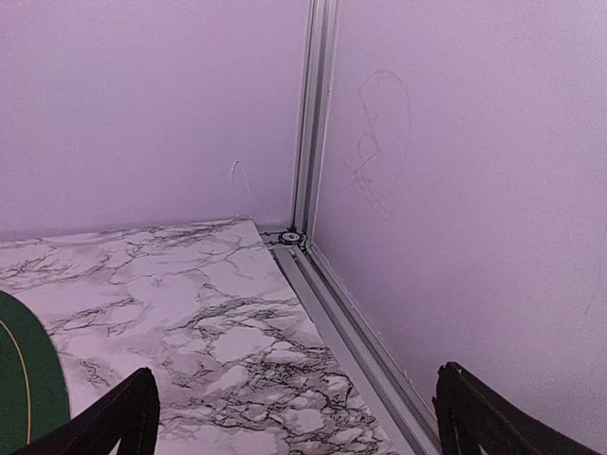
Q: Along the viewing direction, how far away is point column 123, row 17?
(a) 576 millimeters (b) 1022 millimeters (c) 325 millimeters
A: c
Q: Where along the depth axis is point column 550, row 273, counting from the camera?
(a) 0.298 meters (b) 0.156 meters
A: b
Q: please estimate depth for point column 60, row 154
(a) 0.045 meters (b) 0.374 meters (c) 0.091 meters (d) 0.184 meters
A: b
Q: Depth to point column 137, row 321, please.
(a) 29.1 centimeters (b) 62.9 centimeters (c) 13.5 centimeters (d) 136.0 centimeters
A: a
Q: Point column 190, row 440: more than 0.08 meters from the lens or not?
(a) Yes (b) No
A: a
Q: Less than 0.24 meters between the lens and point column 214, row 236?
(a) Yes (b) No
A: b
